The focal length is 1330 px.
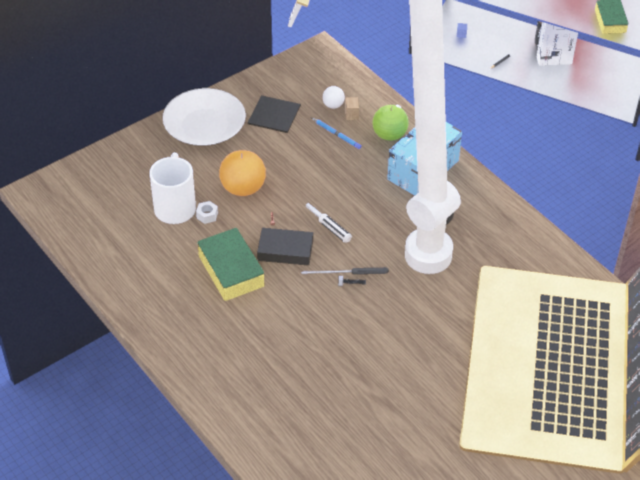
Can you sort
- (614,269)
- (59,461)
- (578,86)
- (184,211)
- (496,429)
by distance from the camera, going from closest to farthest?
(496,429), (184,211), (59,461), (614,269), (578,86)

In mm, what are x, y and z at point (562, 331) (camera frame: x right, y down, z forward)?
(380, 143, 2089)

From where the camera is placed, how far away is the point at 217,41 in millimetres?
2712

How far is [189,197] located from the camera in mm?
2227

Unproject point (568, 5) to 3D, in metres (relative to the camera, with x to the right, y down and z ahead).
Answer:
(0.653, -0.616, 3.504)

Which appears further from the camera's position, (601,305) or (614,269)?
(614,269)

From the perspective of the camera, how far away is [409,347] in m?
2.082

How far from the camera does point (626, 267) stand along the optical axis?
3138 mm

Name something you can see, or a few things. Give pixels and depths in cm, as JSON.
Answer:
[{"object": "ball", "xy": [333, 97], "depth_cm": 241.6}, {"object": "screwdriver", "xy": [331, 224], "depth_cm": 223.1}]

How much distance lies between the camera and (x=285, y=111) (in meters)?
2.432

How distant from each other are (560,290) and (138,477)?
1117 millimetres

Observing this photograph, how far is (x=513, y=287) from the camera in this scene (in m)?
2.149

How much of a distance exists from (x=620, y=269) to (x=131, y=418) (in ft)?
3.863

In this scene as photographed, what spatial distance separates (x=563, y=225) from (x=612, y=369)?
4.303ft

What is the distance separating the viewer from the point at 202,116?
2.423 m

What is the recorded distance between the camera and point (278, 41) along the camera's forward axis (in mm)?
3785

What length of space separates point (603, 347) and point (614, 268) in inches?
47.13

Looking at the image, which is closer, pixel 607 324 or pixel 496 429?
pixel 496 429
